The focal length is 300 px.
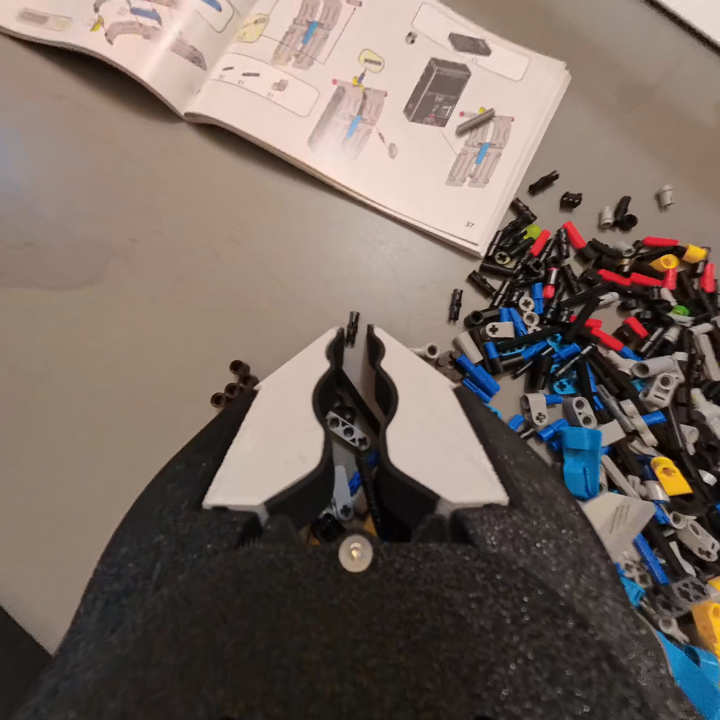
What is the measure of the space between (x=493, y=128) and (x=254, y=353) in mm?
181

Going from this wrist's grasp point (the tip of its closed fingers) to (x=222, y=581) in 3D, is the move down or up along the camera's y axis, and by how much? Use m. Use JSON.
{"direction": "down", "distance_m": 0.050}

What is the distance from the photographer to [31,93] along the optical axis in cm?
17.7

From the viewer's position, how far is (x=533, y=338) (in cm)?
14.8

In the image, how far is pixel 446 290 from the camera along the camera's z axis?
0.160 meters

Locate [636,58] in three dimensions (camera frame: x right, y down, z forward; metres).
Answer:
(0.162, -0.177, 0.177)

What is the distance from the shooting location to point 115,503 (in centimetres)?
14.6

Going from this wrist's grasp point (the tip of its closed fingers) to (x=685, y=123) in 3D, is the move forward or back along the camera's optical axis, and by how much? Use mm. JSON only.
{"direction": "forward", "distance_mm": 19}

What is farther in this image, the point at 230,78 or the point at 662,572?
the point at 230,78

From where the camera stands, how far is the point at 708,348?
0.487 ft

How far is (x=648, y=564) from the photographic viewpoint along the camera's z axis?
13.1 centimetres

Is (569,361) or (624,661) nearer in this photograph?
(624,661)

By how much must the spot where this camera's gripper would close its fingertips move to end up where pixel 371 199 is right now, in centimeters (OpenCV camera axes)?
(0.7, -7.1, 1.0)

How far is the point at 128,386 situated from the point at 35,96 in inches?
7.20

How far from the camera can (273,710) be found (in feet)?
0.121

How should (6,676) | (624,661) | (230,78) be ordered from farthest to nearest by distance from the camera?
1. (230,78)
2. (6,676)
3. (624,661)

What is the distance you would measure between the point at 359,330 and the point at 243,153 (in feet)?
0.400

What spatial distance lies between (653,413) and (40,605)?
295mm

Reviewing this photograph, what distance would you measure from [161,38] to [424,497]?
252 mm

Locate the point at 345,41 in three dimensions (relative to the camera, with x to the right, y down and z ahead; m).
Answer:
(-0.008, -0.175, 0.167)

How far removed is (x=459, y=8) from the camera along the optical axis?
0.598ft

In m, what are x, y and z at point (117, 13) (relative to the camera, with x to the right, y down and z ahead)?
(-0.128, -0.184, 0.160)

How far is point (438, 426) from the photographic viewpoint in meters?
0.081

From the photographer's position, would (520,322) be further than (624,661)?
Yes

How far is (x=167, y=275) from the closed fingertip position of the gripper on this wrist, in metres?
0.107

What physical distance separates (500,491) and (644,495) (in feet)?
0.401

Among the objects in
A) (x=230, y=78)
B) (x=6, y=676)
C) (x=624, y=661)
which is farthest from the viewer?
(x=230, y=78)
